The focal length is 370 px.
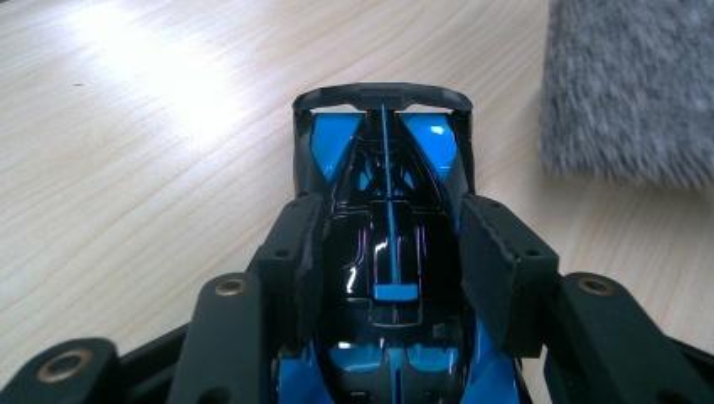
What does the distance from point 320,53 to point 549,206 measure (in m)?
0.152

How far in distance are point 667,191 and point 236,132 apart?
198 millimetres

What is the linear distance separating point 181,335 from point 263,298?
0.053 ft

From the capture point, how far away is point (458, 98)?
13.5cm

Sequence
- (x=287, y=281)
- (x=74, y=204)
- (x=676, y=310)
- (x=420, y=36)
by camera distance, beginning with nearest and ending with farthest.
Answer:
(x=287, y=281) < (x=676, y=310) < (x=74, y=204) < (x=420, y=36)

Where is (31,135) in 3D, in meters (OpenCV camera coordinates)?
(-0.158, -0.033, 0.176)

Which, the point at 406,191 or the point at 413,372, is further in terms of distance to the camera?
the point at 406,191

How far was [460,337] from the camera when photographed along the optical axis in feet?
0.278

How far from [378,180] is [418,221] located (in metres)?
0.017

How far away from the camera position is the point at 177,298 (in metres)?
0.129

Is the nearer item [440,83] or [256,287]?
[256,287]

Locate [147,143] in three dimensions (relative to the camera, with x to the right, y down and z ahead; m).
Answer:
(-0.100, -0.028, 0.173)

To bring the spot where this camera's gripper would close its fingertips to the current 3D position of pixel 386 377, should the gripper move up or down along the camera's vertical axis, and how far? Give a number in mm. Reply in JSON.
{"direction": "down", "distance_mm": 32}

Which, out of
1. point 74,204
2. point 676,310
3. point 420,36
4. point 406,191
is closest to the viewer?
point 406,191

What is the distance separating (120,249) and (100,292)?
17 mm

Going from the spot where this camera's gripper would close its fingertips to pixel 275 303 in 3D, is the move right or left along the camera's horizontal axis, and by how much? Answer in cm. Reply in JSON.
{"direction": "left", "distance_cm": 2.6}

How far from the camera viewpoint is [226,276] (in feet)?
0.231

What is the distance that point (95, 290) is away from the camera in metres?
0.130

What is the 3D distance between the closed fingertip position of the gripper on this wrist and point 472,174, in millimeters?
34

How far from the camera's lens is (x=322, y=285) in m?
0.088

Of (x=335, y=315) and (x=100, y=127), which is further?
(x=100, y=127)

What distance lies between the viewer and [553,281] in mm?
66

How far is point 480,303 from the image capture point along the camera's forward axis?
8.1 centimetres

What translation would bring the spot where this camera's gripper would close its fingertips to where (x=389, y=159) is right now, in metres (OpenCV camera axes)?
(0.000, -0.021, -0.002)

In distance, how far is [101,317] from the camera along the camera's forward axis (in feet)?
0.410

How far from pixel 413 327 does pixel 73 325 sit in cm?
11.7

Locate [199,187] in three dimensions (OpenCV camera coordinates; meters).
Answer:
(-0.068, -0.006, 0.158)
